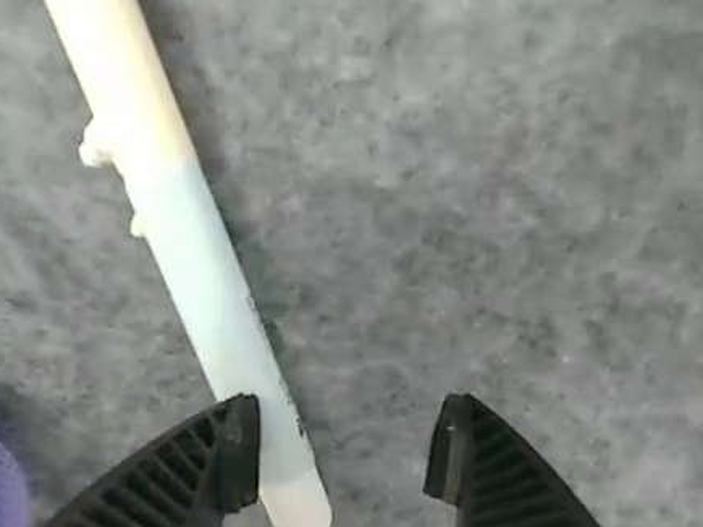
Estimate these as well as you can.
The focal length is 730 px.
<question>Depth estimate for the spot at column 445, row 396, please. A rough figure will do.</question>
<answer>From the lens, the spot at column 445, row 396 is about 5 inches away.</answer>
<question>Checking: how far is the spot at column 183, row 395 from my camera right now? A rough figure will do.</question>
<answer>The distance between the camera and the spot at column 183, row 395 comes out to 5 inches.</answer>
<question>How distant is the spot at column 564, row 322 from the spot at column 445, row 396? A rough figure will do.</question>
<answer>Straight-line distance, the spot at column 445, row 396 to the spot at column 564, row 322: 1 inch.</answer>
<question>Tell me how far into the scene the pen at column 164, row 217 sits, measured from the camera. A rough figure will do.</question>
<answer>The pen at column 164, row 217 appears at a camera distance of 5 inches.</answer>
